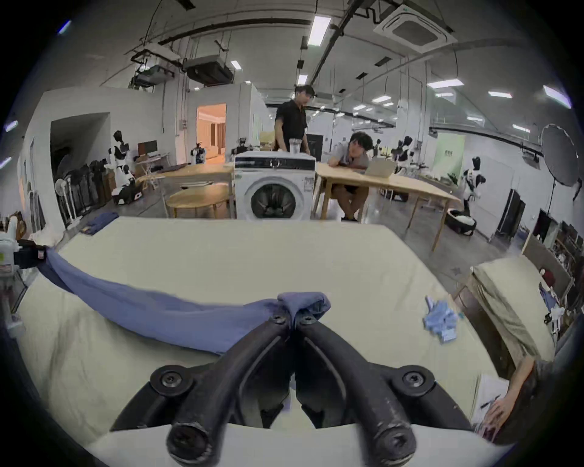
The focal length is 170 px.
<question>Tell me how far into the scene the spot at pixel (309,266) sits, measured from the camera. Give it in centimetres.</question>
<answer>55.8</answer>
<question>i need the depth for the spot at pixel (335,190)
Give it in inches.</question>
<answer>70.8</answer>
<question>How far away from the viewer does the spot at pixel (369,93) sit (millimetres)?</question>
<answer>5652</answer>
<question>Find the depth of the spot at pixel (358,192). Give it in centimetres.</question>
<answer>182.4</answer>
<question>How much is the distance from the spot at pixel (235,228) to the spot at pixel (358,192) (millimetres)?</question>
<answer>1531</answer>
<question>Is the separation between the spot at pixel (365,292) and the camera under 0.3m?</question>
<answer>Nope</answer>
